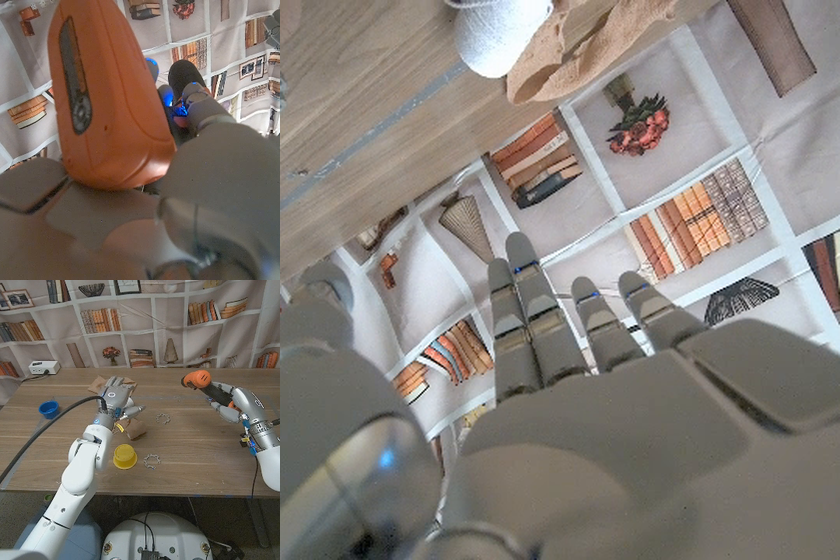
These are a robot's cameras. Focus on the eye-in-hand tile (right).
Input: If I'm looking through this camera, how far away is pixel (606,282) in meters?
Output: 0.610 meters
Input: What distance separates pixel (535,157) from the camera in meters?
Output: 0.590 meters
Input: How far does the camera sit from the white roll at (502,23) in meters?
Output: 0.221 meters
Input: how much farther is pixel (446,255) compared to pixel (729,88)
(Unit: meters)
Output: 0.102 meters
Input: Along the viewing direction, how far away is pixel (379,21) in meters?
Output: 0.220 meters
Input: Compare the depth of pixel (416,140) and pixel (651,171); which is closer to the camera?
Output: Pixel (416,140)
